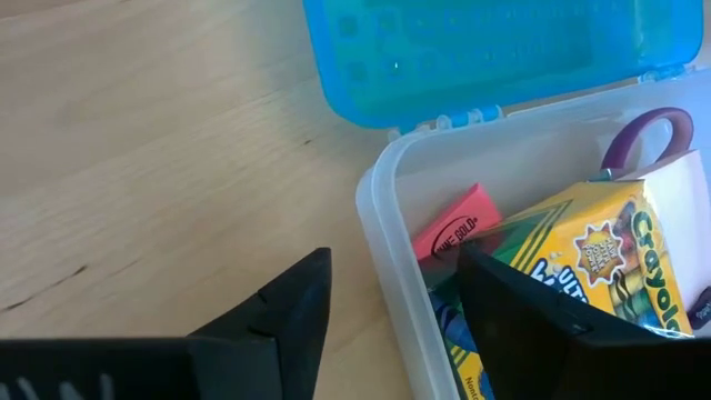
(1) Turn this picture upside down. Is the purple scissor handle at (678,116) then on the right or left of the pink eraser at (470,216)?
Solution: Left.
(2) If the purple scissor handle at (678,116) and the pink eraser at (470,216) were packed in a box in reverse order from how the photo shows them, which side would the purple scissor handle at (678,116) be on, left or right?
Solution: Left.
